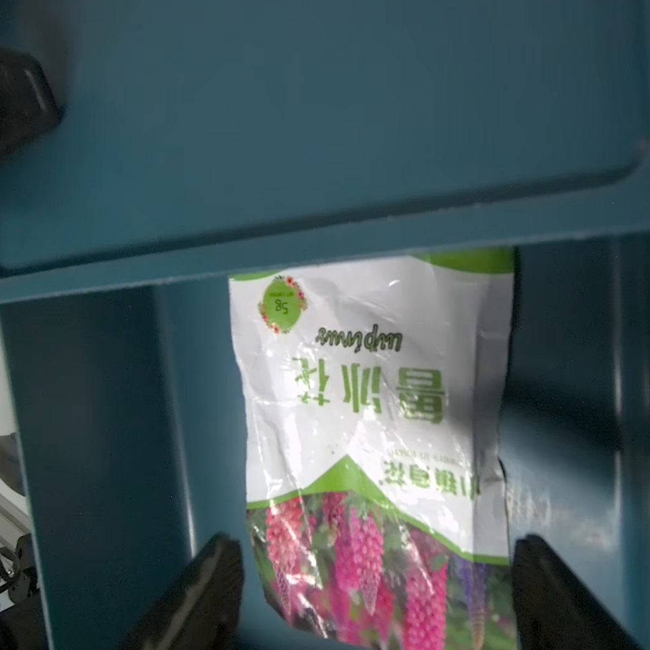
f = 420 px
Along the gripper's axis, how far is the drawer at (102, 431) ahead of the jaws? Roughly is fine. Answer: Around 6 centimeters
I want to know the distance between the gripper fingertips and the seed bag at (368, 400). Roughly is fine. Answer: Around 5 centimeters
left/right distance from the fingertips to the drawer at (102, 431)
Roughly is fine. Answer: Left by 10 centimeters
